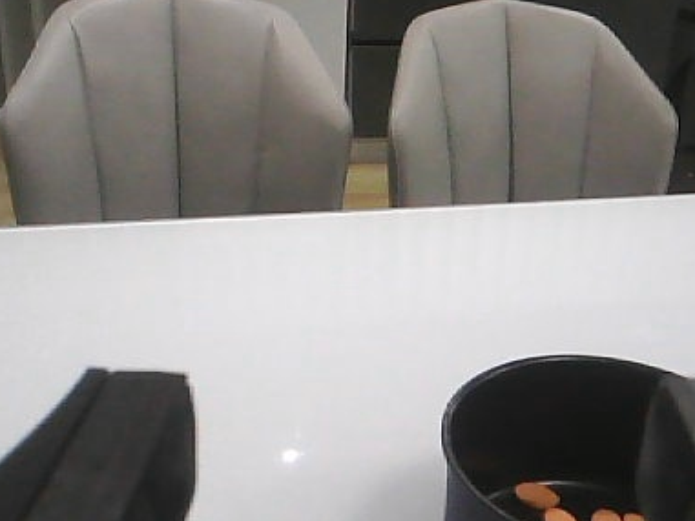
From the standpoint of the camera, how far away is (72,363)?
0.669 m

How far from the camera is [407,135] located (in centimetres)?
130.4

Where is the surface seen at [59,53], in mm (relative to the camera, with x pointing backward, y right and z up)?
(-1275, -398, 288)

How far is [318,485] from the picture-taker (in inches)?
21.23

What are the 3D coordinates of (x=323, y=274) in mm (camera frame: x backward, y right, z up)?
(-821, -21, -12)

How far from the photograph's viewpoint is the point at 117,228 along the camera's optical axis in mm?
909

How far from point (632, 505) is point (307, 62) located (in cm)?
96.3

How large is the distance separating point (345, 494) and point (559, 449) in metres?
0.128

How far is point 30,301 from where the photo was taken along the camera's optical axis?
75.8 cm

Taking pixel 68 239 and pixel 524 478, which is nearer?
pixel 524 478

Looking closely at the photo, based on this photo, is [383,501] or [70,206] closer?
[383,501]

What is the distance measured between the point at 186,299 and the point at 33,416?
0.188 meters

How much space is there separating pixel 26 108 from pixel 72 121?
6.7 centimetres

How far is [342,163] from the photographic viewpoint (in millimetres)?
1326

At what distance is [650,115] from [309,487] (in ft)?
3.405

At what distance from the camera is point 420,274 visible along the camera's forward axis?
2.711ft

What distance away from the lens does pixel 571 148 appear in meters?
1.439

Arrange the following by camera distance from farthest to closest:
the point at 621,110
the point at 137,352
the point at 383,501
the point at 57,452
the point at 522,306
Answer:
the point at 621,110 > the point at 522,306 > the point at 137,352 > the point at 383,501 > the point at 57,452

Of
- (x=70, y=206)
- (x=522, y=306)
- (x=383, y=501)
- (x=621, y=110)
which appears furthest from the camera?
(x=621, y=110)

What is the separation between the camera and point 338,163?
1.322 meters

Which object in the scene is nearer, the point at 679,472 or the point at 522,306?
the point at 679,472

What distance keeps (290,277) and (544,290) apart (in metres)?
0.229

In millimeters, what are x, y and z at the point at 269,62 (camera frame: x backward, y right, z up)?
(-1345, -117, 297)
